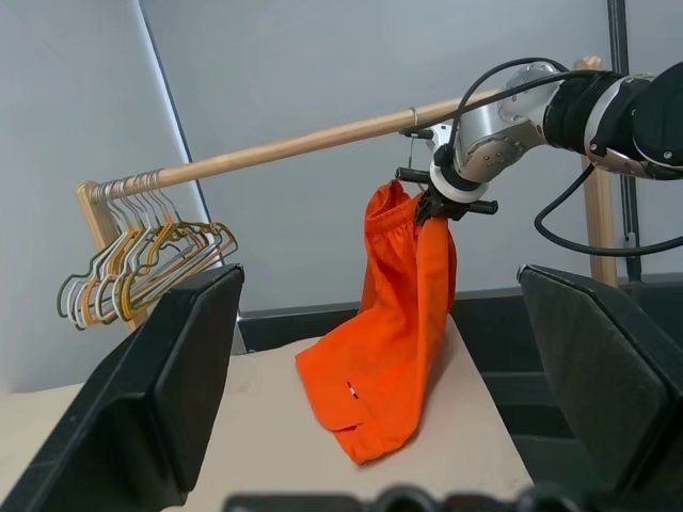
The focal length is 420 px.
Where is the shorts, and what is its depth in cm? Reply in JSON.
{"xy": [394, 319], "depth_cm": 56.4}
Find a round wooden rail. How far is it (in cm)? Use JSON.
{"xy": [298, 143], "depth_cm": 56.7}
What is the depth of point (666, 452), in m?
0.06
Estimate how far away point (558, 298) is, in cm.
8.7
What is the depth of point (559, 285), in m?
0.09
